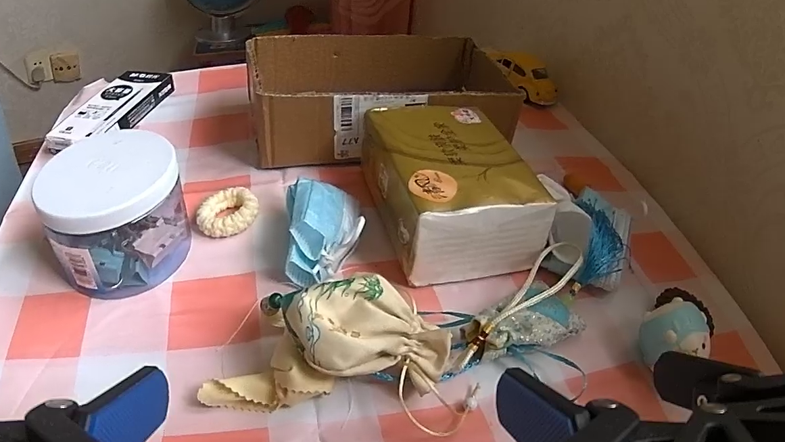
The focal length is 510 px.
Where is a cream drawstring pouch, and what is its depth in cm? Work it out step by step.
Position in the image: (347, 327)
Opposite edges: (315, 284), (327, 393)
Apparent span = √((327 − 315)² + (393 − 284)²) = 110 px
Physical span ≈ 5.4 cm
Depth = focal length × physical span / apparent span = 510 × 5.4 / 110 = 25.0 cm
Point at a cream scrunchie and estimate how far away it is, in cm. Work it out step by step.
Position in the image: (243, 205)
Opposite edges: (199, 227), (256, 198)
Apparent span = √((256 − 199)² + (227 − 198)²) = 64 px
Physical span ≈ 4.6 cm
Depth = focal length × physical span / apparent span = 510 × 4.6 / 64 = 36.7 cm
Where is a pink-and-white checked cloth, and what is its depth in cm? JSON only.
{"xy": [32, 340], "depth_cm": 27.8}
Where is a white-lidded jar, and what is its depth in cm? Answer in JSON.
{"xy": [107, 199], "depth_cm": 27.2}
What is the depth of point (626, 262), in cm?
33.7
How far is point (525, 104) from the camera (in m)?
0.529
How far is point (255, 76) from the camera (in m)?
0.387
